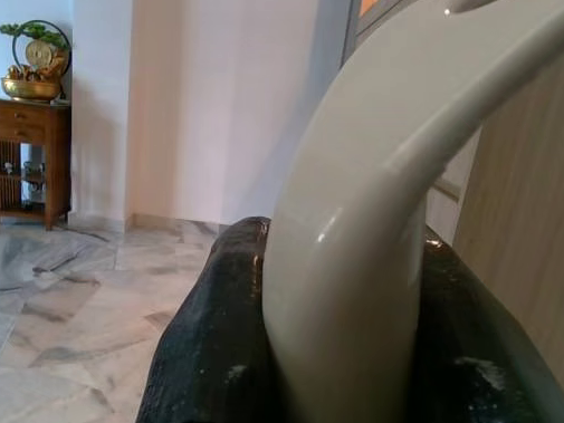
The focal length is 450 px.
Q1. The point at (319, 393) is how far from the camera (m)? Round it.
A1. 0.06 meters

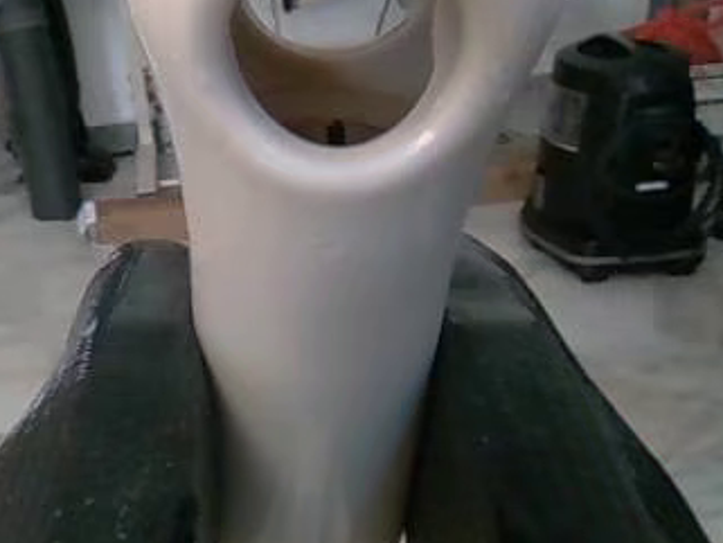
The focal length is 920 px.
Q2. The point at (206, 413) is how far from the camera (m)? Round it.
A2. 0.07 meters

